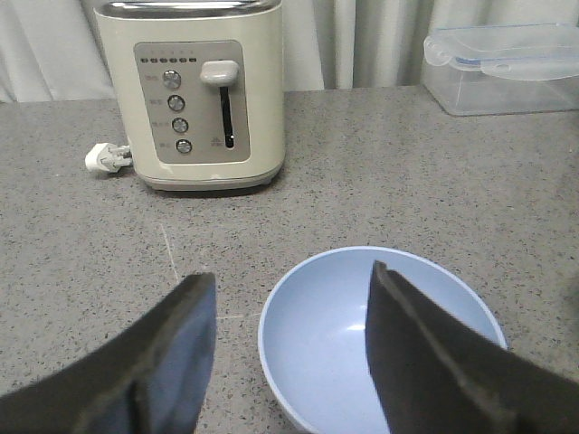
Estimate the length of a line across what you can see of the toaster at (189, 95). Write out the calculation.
True size ≈ 13.9 cm
Opposite edges: (118, 97), (282, 93)
Size in pixels = √((282 - 118)² + (97 - 93)²) = 164 px
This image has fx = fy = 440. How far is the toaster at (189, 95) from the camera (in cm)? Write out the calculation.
Depth = focal length · true size / size in pixels = 440 · 13.9 / 164 = 37.3 cm
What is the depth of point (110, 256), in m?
0.38
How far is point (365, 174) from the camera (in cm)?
46.9
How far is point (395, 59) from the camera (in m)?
0.64
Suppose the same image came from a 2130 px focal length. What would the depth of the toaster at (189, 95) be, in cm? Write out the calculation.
Depth = focal length · true size / size in pixels = 2130 · 13.9 / 164 = 180.5 cm
